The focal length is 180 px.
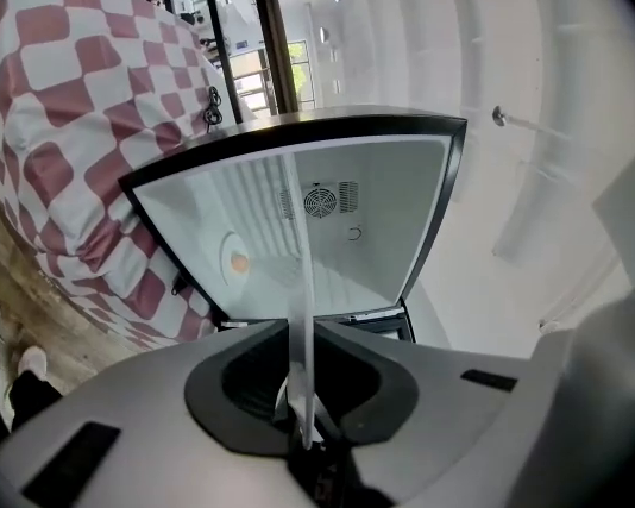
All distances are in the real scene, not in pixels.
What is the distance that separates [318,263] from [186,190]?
37.8cm

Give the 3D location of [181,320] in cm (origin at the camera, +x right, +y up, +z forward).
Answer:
(-27.0, -14.2, 29.5)

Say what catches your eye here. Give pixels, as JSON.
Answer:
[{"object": "plate", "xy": [305, 314]}]

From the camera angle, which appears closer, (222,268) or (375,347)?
(375,347)

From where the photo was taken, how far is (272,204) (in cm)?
42.7

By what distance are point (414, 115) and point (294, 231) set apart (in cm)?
40.0

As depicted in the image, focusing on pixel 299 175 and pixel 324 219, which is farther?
pixel 324 219

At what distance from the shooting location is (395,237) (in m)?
0.35

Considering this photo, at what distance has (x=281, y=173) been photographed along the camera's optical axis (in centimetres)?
37.5

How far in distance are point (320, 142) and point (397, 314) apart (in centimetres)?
39.5

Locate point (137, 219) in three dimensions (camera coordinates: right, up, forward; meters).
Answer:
(-0.284, 0.049, 0.200)

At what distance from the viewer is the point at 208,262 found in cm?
33.5

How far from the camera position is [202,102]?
0.36 meters

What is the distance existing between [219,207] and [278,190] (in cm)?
15.0

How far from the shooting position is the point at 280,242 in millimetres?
520

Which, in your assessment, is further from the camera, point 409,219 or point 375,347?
point 409,219

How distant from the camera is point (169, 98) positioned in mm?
232

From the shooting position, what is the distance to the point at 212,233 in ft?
1.14
